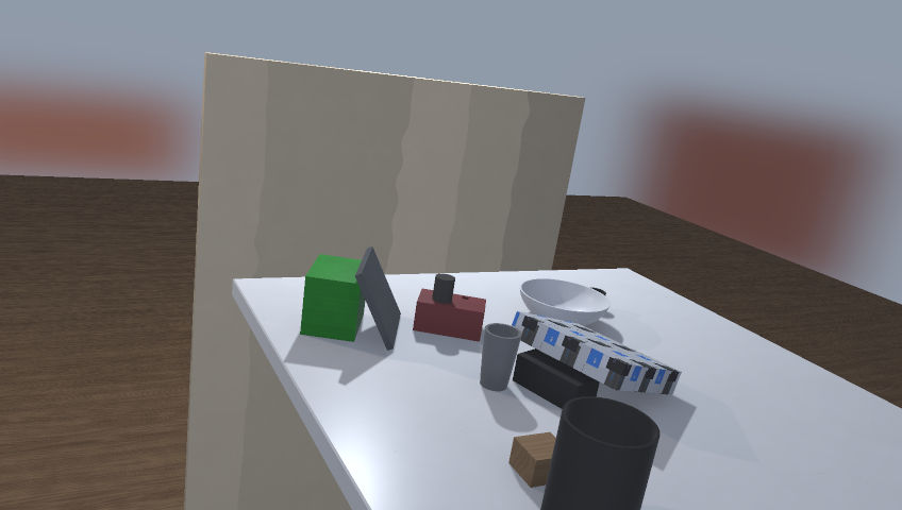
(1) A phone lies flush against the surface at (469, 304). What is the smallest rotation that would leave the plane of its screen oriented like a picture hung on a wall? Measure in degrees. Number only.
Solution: 88
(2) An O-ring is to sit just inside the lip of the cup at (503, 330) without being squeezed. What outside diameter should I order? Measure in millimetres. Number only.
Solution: 41
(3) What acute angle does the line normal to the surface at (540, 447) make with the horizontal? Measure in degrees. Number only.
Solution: 90
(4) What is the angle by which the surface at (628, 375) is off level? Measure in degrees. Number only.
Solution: 89
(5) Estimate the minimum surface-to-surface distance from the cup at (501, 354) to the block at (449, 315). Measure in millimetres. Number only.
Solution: 111
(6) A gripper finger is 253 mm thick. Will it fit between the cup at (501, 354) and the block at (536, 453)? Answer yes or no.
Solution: No
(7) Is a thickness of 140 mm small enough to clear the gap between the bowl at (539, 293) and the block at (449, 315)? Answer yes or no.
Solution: No
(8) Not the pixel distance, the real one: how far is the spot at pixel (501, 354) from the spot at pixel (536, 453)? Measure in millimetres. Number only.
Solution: 186
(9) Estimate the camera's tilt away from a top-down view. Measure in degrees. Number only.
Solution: 73
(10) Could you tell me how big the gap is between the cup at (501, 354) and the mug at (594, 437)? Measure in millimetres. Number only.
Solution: 190
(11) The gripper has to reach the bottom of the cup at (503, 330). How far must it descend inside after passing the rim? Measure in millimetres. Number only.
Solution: 72
